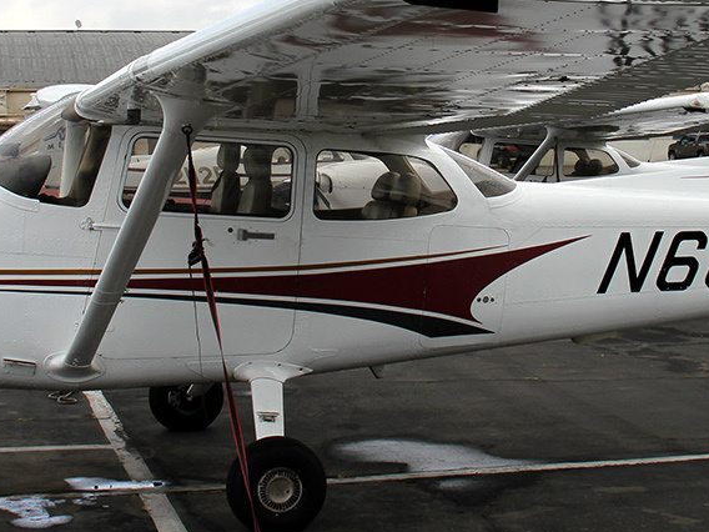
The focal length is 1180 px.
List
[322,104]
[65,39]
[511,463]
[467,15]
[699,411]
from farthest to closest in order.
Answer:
[65,39], [699,411], [511,463], [322,104], [467,15]

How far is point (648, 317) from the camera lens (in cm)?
713

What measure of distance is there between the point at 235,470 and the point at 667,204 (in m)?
3.07

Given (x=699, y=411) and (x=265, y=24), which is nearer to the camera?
(x=265, y=24)

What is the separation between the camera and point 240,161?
6566mm

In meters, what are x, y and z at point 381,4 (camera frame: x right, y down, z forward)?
(0.09, -0.85, 3.81)

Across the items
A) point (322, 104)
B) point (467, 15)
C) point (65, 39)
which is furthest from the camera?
point (65, 39)

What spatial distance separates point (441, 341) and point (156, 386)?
1640 millimetres

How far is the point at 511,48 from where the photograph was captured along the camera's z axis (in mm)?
4746

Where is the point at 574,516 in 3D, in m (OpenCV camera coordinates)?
(1.19, 1.34, 6.34)

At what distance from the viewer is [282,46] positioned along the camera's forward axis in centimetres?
462

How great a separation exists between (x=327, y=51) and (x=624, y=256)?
2.97m

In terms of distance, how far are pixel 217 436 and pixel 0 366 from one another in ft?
6.80

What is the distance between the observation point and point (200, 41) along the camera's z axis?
15.6 ft

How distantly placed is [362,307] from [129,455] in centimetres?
202

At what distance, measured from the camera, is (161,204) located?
5822 mm

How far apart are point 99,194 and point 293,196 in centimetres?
105

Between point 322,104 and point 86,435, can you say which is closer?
point 322,104

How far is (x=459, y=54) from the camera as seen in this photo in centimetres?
489

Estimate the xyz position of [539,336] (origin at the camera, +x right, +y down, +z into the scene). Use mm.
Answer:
(1112, 420, 7038)

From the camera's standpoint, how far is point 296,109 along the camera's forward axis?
6.08 m

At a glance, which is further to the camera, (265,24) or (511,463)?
(511,463)

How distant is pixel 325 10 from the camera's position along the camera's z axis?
3.95m
